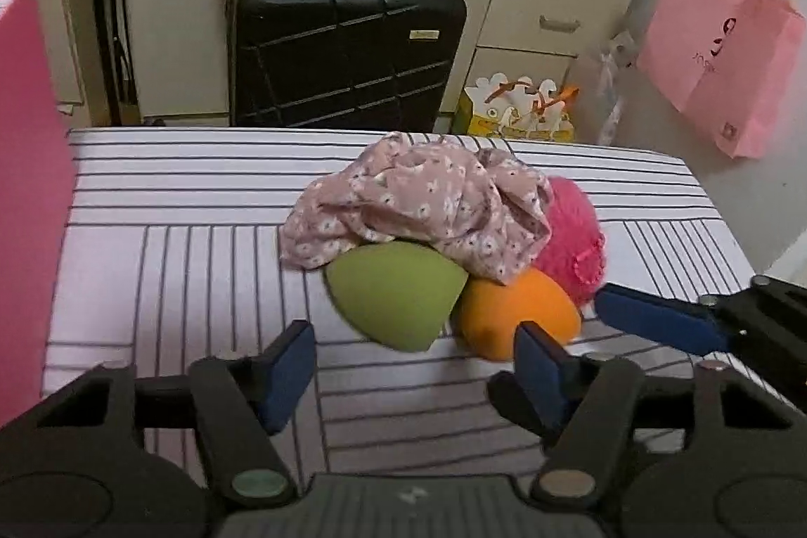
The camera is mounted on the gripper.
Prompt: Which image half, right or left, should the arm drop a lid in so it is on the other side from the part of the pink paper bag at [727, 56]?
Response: left

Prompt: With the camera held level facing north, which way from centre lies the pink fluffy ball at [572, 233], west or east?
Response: east

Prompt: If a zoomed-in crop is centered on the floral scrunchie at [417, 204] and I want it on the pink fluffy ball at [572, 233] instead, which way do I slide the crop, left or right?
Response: right

